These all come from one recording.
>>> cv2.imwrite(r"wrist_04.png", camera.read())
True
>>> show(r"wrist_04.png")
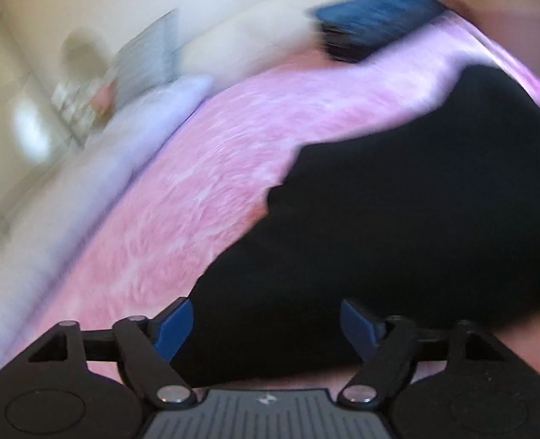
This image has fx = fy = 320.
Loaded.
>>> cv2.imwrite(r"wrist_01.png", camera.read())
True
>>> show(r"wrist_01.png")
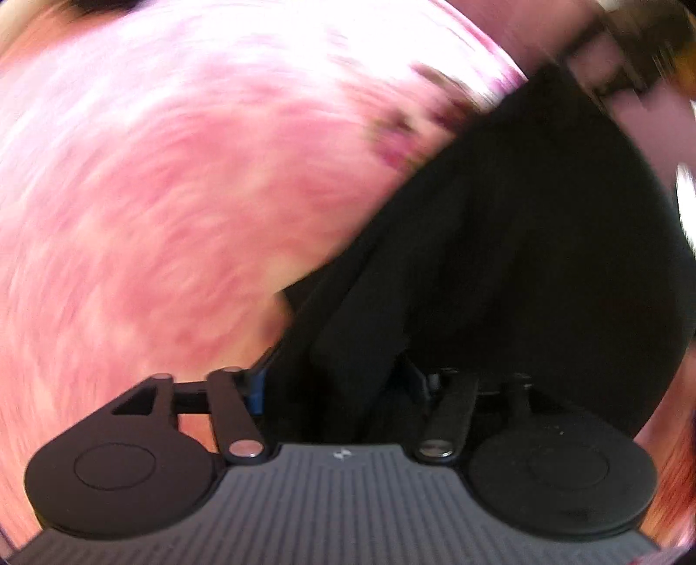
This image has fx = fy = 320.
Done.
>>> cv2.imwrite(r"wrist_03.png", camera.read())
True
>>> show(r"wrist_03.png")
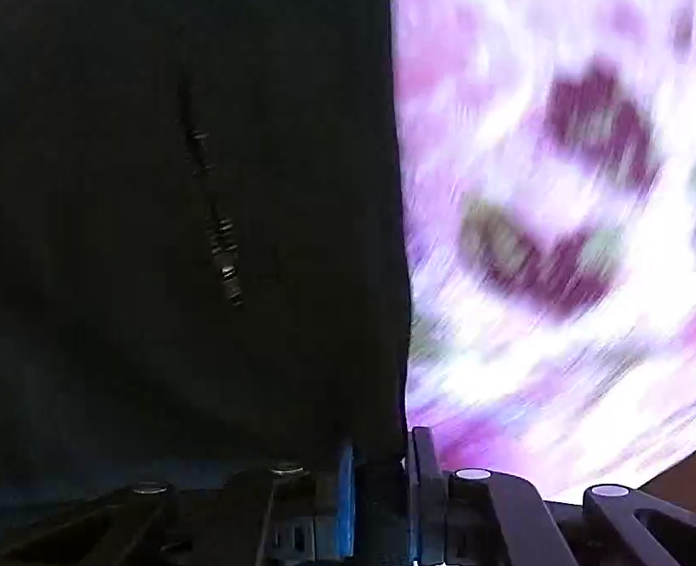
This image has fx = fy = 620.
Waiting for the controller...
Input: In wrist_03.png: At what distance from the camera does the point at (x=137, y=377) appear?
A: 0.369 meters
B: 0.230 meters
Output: B
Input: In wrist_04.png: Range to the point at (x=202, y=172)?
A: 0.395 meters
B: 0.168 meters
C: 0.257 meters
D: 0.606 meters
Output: D
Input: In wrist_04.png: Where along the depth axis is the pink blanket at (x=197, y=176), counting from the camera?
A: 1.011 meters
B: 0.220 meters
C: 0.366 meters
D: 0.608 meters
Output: D
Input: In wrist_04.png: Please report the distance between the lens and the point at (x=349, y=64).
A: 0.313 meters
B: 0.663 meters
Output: B
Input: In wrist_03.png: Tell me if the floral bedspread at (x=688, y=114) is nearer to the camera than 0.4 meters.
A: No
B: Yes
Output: B
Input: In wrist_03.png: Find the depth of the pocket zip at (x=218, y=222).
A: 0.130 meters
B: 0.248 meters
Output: B
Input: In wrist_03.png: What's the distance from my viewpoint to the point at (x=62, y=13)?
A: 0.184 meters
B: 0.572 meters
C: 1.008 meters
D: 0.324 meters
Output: D
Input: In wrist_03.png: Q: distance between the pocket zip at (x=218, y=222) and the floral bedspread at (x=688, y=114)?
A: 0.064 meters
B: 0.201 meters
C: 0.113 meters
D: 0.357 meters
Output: B
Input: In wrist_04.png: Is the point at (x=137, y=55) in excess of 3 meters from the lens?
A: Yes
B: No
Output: B
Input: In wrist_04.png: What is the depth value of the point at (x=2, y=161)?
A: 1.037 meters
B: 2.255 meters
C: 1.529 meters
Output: C
